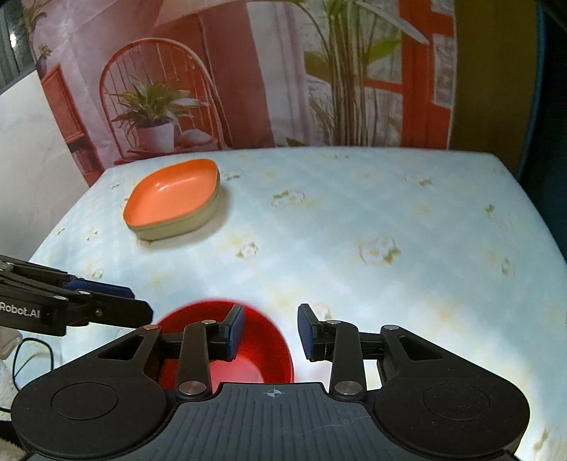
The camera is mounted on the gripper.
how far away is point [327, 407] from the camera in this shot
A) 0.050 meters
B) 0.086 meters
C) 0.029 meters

A

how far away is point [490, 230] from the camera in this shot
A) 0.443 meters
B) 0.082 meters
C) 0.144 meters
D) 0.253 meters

D

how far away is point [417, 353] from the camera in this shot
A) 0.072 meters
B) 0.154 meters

A

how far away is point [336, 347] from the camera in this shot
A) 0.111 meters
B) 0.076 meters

B

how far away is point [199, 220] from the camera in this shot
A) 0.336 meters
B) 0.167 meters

A

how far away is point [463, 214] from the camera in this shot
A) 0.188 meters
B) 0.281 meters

B

